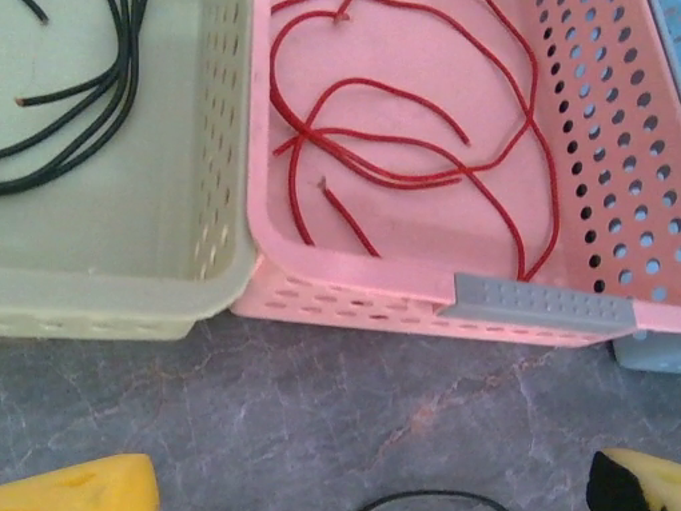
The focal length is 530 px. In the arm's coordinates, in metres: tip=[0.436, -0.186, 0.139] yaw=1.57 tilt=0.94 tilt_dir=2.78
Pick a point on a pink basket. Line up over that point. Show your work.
Pink basket: at (637, 263)
Spot straight below the gripper: (230, 494)
Offset right in the picture ≈ 0.182 m
Offset up in the picture ≈ 0.109 m
Picture right, in the arm's axes = (cos(yaw), sin(yaw)) = (cos(1.57), sin(1.57)) = (0.001, 1.000)
Picture up, in the arm's axes = (-sin(yaw), cos(yaw)) = (-1.000, 0.001)
Move = offset right × picture right + offset up × picture up = 0.182 × (0.001, 1.000) + 0.109 × (-1.000, 0.001) = (-0.109, 0.182) m
Target = tip + move = (0.436, -0.186) + (-0.109, 0.182) = (0.327, -0.004) m
Distance to move = √((-0.109)² + 0.182²) = 0.212 m
Lined up already (within 0.02 m)? 0.212 ≥ 0.02, so no
